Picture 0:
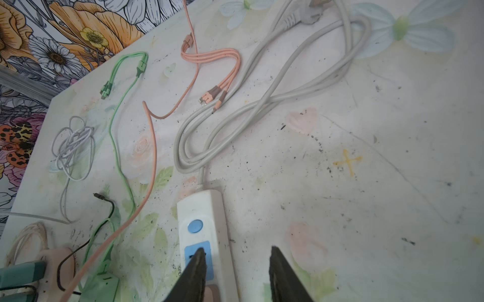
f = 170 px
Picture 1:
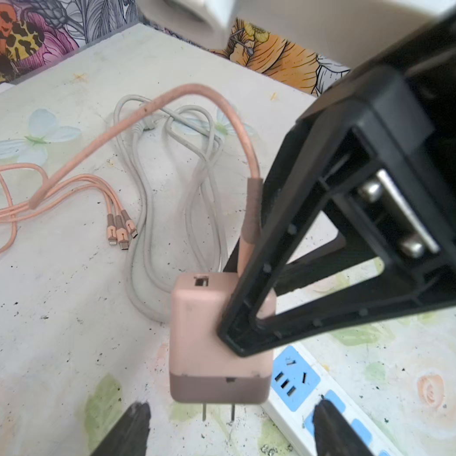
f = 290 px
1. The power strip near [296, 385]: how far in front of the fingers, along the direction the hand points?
Around 96 mm
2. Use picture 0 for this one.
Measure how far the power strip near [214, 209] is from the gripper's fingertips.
Around 100 mm
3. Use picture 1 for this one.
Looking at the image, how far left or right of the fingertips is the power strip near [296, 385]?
51 mm to the right
